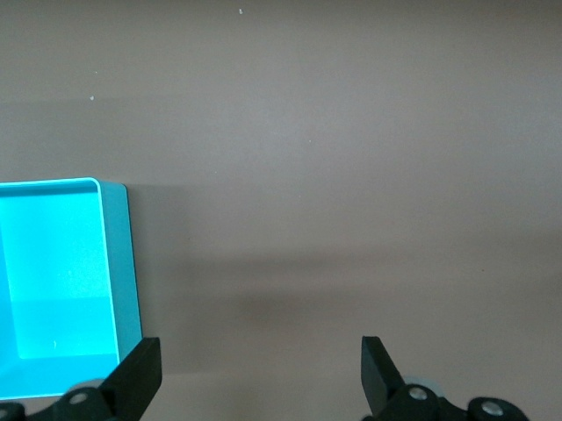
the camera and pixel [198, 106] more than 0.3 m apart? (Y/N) Y.
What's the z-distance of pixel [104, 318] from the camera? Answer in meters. 0.598 m.
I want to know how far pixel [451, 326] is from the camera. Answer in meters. 0.603 m.
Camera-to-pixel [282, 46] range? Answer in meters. 0.547 m.
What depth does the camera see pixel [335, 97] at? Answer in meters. 0.557 m.
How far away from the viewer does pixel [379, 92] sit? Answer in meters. 0.556 m.
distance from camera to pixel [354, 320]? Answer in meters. 0.601 m.
